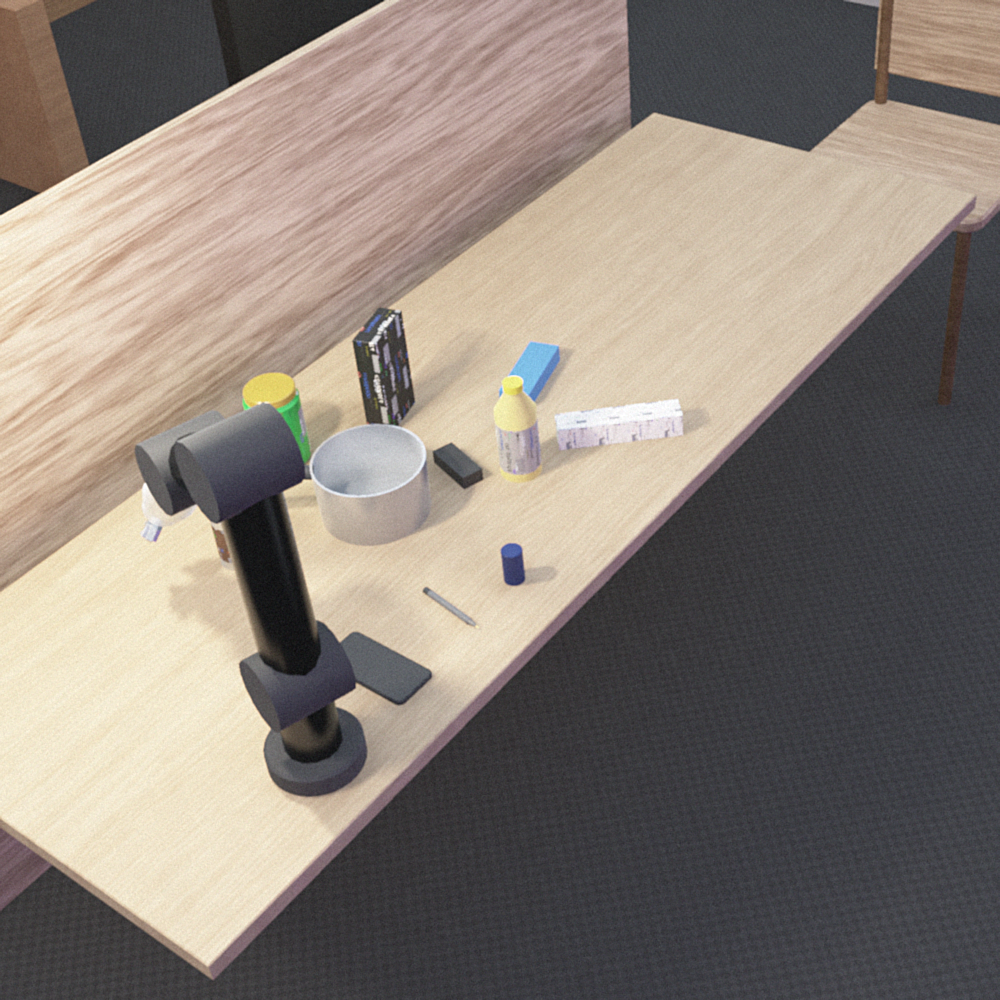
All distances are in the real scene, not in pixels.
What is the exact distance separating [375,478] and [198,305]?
1.344 ft

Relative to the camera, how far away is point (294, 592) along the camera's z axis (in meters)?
1.76

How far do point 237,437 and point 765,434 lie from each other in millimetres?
1952

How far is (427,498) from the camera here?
7.523ft

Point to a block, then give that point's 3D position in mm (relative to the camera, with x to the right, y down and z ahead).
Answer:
[535, 367], at (58, -215, 2527)

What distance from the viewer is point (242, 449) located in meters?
1.63

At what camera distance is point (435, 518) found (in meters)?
2.30

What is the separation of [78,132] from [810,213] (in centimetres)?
237.5

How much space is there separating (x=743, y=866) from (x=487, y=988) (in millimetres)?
462

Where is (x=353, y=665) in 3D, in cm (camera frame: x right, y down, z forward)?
(-19.5, 22.0, 207.4)

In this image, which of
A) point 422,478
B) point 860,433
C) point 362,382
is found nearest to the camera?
point 422,478

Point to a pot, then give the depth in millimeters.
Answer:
[371,473], 2389 millimeters

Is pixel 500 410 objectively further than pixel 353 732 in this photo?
Yes

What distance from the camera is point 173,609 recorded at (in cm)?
220.1

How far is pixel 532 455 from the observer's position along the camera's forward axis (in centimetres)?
232.6

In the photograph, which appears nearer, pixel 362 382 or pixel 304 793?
pixel 304 793

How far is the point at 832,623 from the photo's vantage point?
2.94m

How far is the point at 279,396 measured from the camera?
7.681 feet

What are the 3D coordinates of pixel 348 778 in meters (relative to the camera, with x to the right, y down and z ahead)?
(-0.186, 0.343, 1.919)
